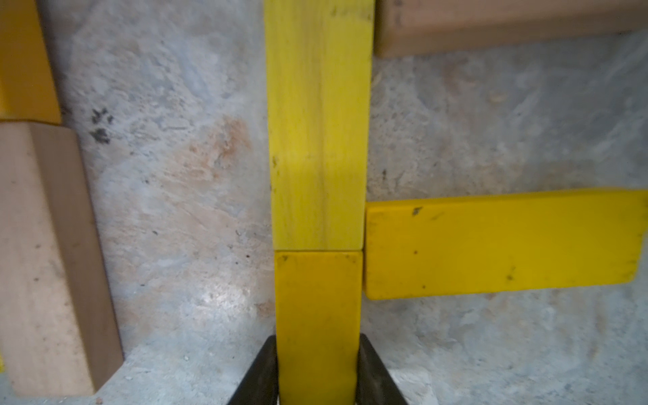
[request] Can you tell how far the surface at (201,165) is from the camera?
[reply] 0.086 m
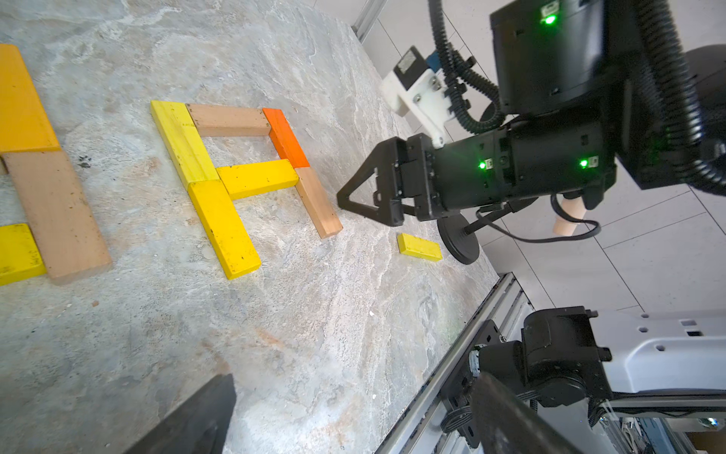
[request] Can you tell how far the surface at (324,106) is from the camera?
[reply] 0.436 m
